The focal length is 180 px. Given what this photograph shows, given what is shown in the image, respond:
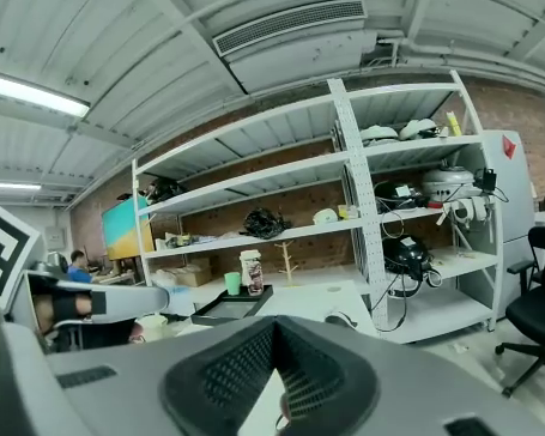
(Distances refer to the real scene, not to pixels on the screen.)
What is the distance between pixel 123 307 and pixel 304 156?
1.811 metres

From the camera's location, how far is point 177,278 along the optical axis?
1.659 metres

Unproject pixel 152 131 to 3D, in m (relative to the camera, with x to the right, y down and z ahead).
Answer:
(-1.884, -1.389, 2.454)

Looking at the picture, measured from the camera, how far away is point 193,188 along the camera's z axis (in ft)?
6.816

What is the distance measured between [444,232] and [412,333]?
3.475ft

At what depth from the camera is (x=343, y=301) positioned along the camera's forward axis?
570 mm

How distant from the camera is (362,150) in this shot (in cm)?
100.8

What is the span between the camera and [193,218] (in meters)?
2.101

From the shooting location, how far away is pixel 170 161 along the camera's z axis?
1.536 metres

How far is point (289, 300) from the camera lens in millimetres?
678

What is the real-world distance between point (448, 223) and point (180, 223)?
296.2 cm

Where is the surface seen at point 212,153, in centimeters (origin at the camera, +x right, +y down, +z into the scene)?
(-56.7, -61.1, 164.4)

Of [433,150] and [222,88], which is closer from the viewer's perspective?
[433,150]

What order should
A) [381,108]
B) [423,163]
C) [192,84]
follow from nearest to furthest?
[381,108] → [423,163] → [192,84]

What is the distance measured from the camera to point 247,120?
3.972ft

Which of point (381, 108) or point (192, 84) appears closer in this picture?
point (381, 108)

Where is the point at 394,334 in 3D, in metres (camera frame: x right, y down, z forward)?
(0.832, 0.787, 0.938)

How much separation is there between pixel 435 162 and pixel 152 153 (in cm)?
348.1

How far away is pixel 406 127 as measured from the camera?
105.5cm

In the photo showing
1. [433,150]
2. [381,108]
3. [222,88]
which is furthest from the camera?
[222,88]

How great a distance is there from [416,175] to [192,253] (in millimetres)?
2552

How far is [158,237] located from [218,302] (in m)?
2.027

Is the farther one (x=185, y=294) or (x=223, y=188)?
(x=185, y=294)
